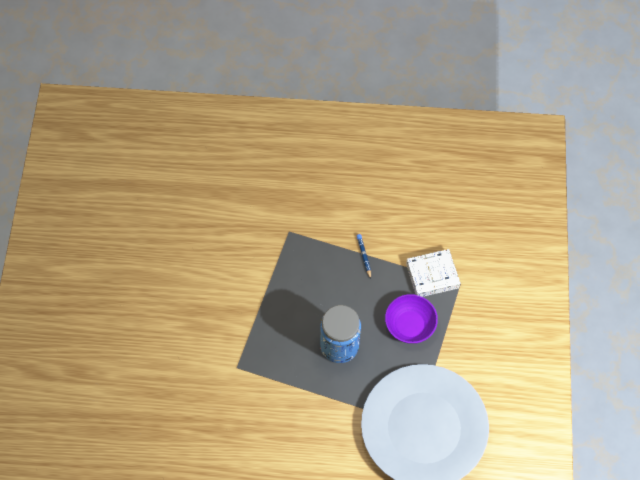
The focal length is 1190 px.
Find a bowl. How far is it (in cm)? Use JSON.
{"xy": [411, 319], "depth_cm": 243.5}
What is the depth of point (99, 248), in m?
2.508
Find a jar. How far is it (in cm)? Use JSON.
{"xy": [340, 334], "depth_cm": 228.4}
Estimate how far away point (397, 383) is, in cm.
236.5
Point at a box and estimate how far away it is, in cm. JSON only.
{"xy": [433, 273], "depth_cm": 245.4}
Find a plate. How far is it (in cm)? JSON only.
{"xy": [425, 424], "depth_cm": 234.0}
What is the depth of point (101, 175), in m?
2.583
